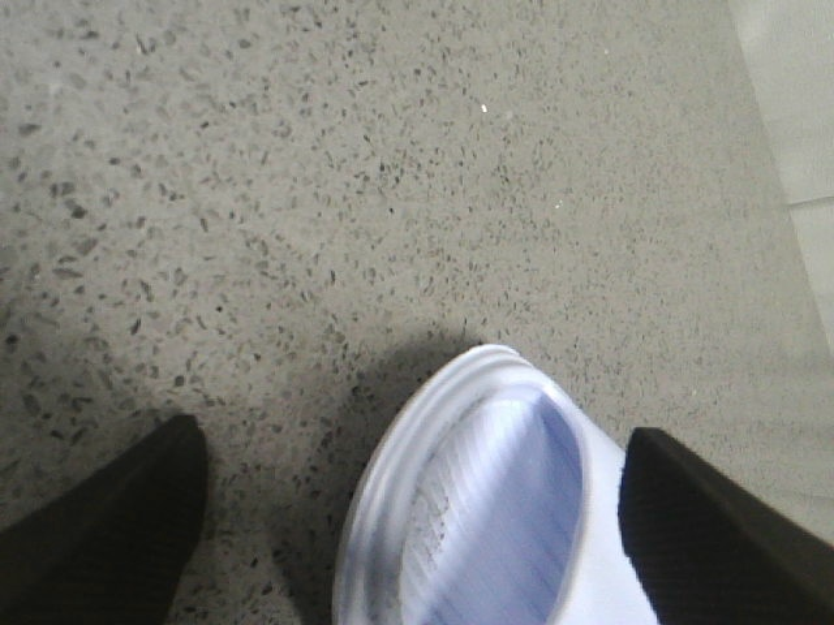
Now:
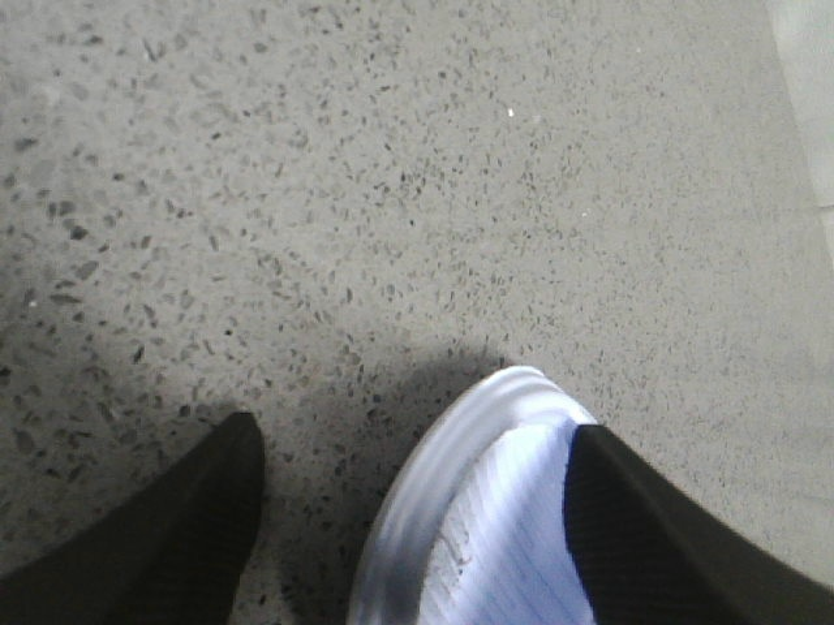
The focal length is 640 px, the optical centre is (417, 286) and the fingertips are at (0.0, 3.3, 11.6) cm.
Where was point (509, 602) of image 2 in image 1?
[490, 569]
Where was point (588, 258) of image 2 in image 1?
[562, 248]
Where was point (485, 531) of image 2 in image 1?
[464, 499]
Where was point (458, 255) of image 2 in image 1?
[436, 242]
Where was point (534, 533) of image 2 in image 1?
[512, 503]
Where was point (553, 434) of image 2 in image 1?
[529, 410]
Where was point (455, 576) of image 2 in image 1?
[436, 539]
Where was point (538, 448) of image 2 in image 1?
[515, 423]
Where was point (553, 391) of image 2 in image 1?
[526, 368]
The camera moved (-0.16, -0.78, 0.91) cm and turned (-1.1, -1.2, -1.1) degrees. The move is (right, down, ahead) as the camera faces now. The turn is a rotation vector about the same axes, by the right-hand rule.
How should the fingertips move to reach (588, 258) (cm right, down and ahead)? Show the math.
In image 1: (562, 248)
Lens distortion: small
With the camera's turn undone = (562, 248) rotated by (1.1, 1.2, 1.1) degrees = (577, 238)
Disparity in y = 238 - 258 = -20 px
Pixels from centre = 238 - 286 = -48 px
Depth = (focal length · move down - pixels from centre · move ahead) / disparity = (640 · (-0.78) - (-48) · 0.91) / (-20) = (-499.2 - (-43.68)) / (-20) = -455.52 / (-20) = 22.8 cm
Right of the camera = (x - centre x) · depth / focal length = (588 - 417) · 22.8 / 640 = 6.1 cm
Down from the camera = (y - centre y) · depth / focal length = (258 - 286) · 22.8 / 640 = -1.0 cm
From the fingertips = (right, down, depth) - fingertips = (6.1, -1.0, 22.8) - (0.0, 3.3, 11.6) = (6.1, -4.3, 11.2) cm
Would closing now pinch that exact spot? no
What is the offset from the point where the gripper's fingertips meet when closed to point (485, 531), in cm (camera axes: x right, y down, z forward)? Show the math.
In image 1: (464, 499)
Lens distortion: small
With the camera's turn undone = (464, 499) rotated by (1.1, 1.2, 1.1) degrees = (473, 487)
Disparity in y = 487 - 531 = -44 px
Pixels from centre = 487 - 286 = 201 px
Depth = (focal length · move down - pixels from centre · move ahead) / disparity = (640 · (-0.78) - 201 · 0.91) / (-44) = (-499.2 - 182.91) / (-44) = -682.11 / (-44) = 15.5 cm
Right of the camera = (x - centre x) · depth / focal length = (485 - 417) · 15.5 / 640 = 1.6 cm
Down from the camera = (y - centre y) · depth / focal length = (531 - 286) · 15.5 / 640 = 5.9 cm
From the fingertips = (right, down, depth) - fingertips = (1.6, 5.9, 15.5) - (0.0, 3.3, 11.6) = (1.6, 2.6, 3.9) cm
Would closing now pinch that exact spot? no
